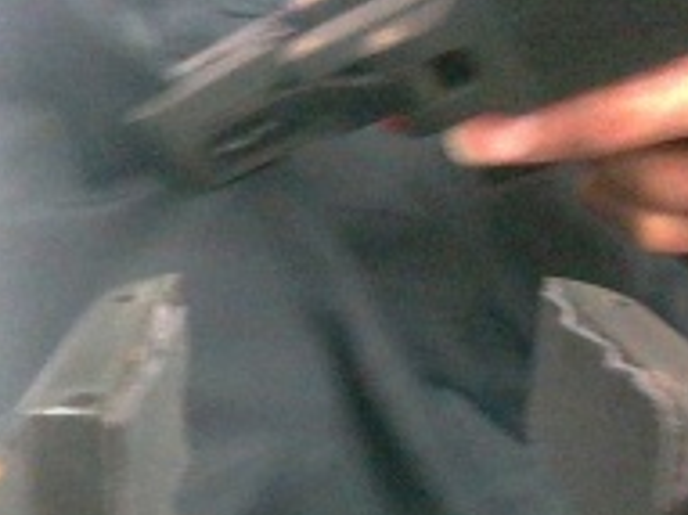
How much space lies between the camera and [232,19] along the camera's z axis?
0.980 feet

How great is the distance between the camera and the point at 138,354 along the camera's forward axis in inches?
3.37

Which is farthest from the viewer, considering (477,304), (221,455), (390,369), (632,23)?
(477,304)

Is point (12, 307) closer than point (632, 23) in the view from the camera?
No

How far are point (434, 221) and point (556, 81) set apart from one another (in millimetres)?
105

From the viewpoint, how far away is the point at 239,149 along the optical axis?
0.17 metres

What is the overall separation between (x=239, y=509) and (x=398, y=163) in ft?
0.43

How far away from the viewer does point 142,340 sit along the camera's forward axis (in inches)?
3.50

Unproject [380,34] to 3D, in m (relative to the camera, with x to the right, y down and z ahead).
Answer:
(0.006, -0.042, 0.150)

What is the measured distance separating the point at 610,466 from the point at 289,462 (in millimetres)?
105

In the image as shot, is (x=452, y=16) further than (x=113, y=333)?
Yes

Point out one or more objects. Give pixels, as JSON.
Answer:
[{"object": "black garment", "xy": [318, 423]}]

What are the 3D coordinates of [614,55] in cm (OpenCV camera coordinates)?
(4.7, -3.5, 14.2)

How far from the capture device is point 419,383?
20.5cm

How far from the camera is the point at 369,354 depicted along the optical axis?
0.20m

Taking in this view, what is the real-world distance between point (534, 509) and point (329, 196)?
110 mm

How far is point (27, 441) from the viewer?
7.2cm

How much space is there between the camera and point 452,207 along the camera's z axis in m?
0.25
